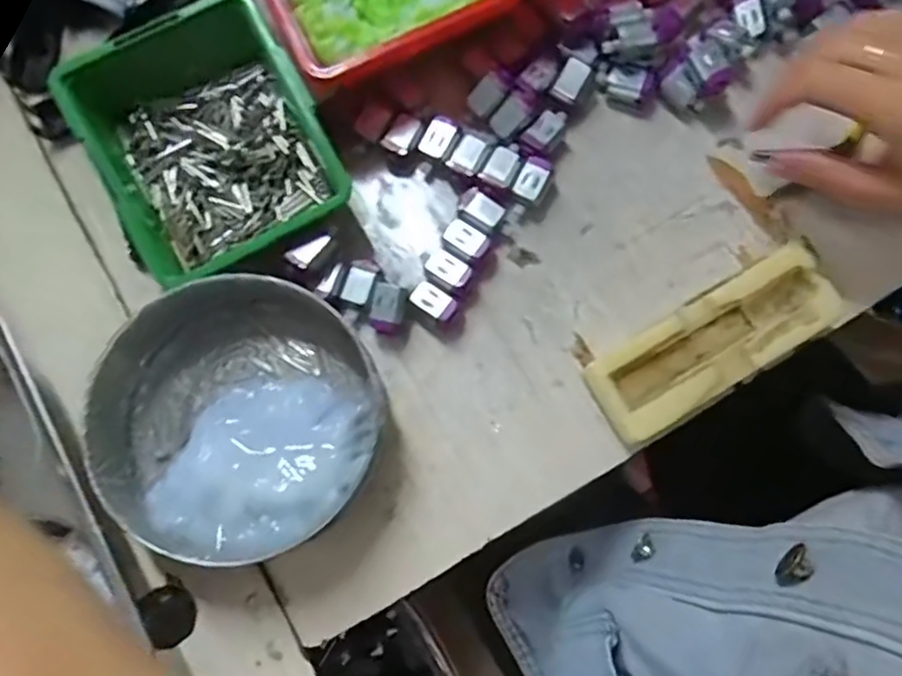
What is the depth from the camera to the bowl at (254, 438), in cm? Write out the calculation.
Edges: (83, 420), (389, 420)
Actual size across the line of sight ≈ 15.8 cm
Size in pixels = 389 − 83 = 306 px
Focal length ≈ 640 px
Depth = focal length × actual size / size in pixels = 640 × 15.8 / 306 = 33.0 cm
